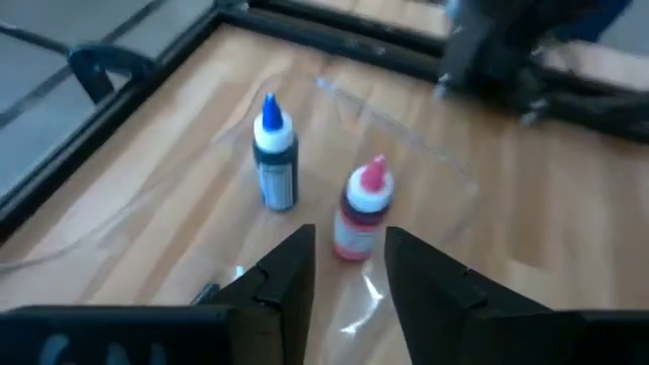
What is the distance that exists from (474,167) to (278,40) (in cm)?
29.6

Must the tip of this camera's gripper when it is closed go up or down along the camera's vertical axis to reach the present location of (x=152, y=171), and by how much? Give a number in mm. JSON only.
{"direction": "up", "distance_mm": 32}

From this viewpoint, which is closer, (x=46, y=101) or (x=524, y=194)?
(x=524, y=194)

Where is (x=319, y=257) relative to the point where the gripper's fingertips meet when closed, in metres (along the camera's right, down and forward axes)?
(-0.016, 0.042, 0.168)

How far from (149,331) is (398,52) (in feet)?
1.42

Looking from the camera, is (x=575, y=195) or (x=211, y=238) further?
(x=575, y=195)

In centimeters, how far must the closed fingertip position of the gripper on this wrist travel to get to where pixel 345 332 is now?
16.5

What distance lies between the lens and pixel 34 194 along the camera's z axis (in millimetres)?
284

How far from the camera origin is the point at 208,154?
0.33 m

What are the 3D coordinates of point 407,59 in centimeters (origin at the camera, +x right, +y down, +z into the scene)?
(9.9, -15.5, 40.3)

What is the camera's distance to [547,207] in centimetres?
31.5

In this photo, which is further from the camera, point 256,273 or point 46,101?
point 46,101

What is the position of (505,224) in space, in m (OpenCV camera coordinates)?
(0.166, 0.037, 0.303)

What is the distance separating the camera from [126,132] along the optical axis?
340 millimetres

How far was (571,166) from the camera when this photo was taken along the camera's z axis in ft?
1.13

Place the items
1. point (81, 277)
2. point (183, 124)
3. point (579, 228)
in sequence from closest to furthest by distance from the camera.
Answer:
point (81, 277) < point (579, 228) < point (183, 124)

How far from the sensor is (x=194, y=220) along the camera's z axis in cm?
29.0

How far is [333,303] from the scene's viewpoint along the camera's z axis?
25.8 centimetres

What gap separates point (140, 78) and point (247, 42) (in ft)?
0.47

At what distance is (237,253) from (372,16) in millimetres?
371

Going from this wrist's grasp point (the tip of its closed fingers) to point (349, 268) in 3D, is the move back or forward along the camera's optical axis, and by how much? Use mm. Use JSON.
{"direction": "forward", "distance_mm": 164}

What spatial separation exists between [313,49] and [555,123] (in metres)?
0.31

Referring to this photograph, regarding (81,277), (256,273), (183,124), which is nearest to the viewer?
(256,273)

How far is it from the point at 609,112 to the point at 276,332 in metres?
0.47

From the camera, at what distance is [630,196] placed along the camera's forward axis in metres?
0.33

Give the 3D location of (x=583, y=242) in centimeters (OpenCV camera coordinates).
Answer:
(23.4, 5.3, 29.6)

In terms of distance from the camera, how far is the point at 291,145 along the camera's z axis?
23.9 centimetres
